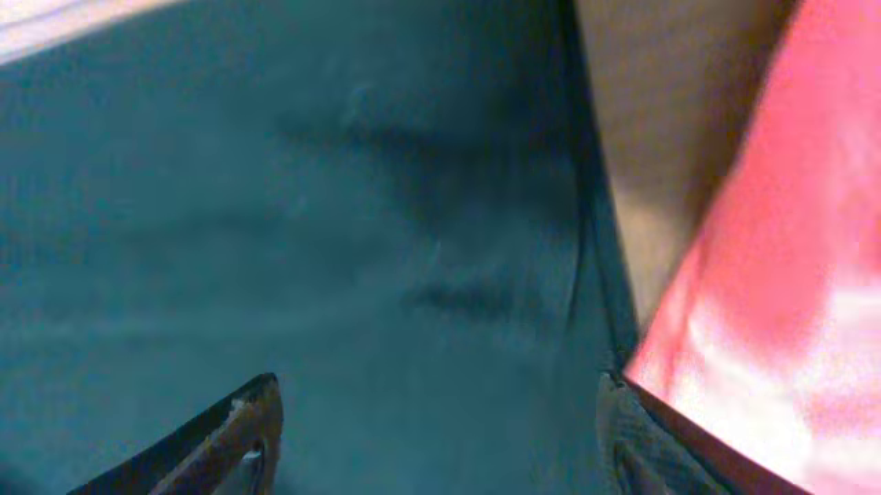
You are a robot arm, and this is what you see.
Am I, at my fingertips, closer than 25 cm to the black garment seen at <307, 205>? Yes
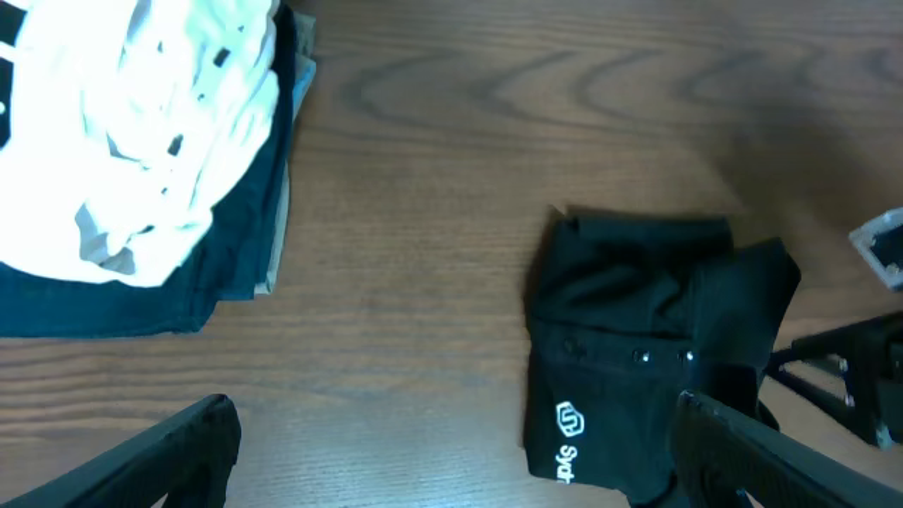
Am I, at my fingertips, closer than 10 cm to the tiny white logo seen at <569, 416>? No
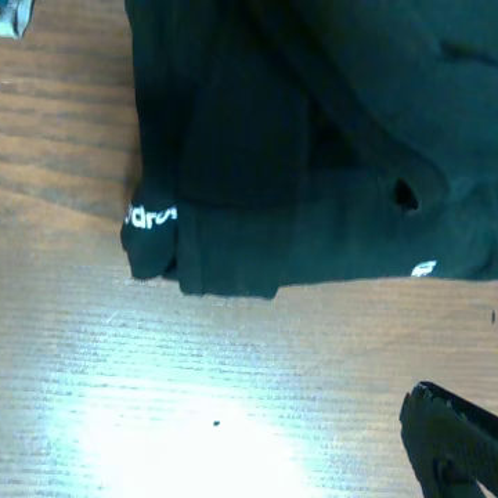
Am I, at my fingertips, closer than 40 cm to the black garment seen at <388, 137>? Yes
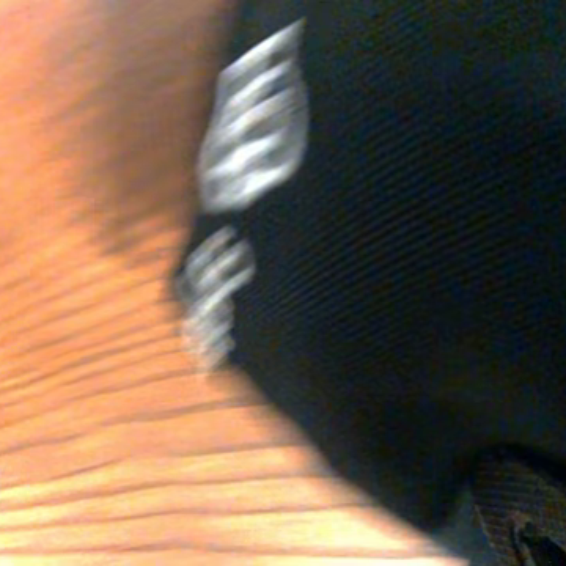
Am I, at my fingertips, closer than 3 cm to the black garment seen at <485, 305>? No
